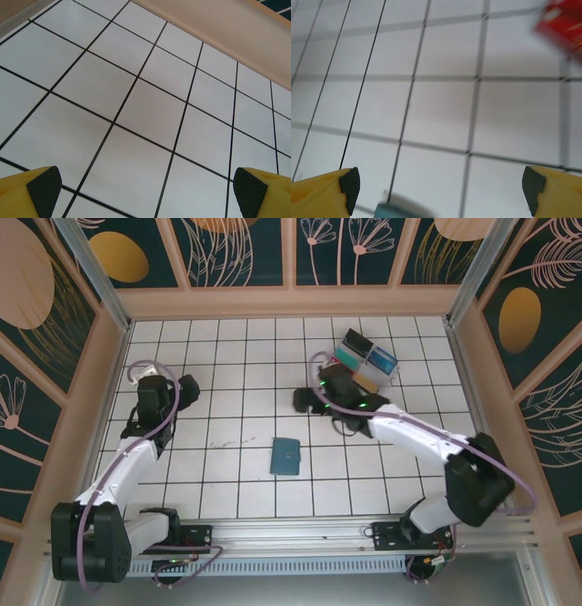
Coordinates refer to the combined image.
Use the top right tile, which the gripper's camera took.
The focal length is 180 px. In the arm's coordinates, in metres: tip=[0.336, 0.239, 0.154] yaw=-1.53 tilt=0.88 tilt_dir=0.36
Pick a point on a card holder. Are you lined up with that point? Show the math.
Card holder: pixel (400, 211)
Spot straight below the gripper: (480, 177)
Gap right in the image ≈ -0.103 m
Gap up in the image ≈ -0.040 m
Image right, in the arm's axes = (cos(yaw), sin(yaw)) = (cos(-1.53), sin(-1.53)) = (0.041, -0.999)
Image up, in the arm's axes = (-sin(yaw), cos(yaw)) = (0.999, 0.041)
Move = gap right × image right + gap up × image up = -0.103 × (0.041, -0.999) + (-0.040) × (0.999, 0.041) = (-0.044, 0.101) m
New position = tip + move = (0.336, 0.239) + (-0.044, 0.101) = (0.292, 0.340) m
Distance to move = √((-0.044)² + 0.101²) = 0.110 m
Lined up (within 0.02 m)? 0.110 ≥ 0.02, so no
